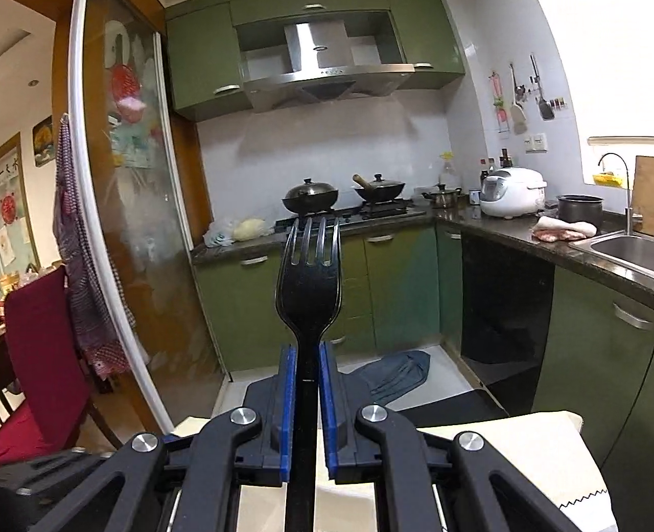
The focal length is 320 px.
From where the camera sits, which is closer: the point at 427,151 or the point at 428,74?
the point at 428,74

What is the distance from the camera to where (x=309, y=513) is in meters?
0.075

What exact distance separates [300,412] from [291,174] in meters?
2.025

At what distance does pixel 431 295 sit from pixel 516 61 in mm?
1412

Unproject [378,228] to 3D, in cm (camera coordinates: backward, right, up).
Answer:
(-158.0, 26.4, 19.1)

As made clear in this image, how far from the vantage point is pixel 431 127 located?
201.1 cm

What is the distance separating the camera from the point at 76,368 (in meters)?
0.922

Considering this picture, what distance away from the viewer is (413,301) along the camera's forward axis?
170.3 centimetres

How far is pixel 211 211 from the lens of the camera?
2.009 metres

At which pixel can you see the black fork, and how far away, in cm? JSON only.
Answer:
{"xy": [308, 279], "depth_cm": 12.4}

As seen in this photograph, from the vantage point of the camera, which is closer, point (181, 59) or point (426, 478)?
point (426, 478)

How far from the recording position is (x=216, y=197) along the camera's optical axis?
198.9cm

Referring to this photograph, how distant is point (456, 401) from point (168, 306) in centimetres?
138.2

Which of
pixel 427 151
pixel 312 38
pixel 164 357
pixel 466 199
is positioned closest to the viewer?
pixel 164 357

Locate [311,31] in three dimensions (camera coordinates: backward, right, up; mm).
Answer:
(-1511, -61, 1407)

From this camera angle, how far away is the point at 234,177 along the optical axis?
197.2 cm

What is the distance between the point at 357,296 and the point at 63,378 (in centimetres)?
144.4

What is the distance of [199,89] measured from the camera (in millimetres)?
1460
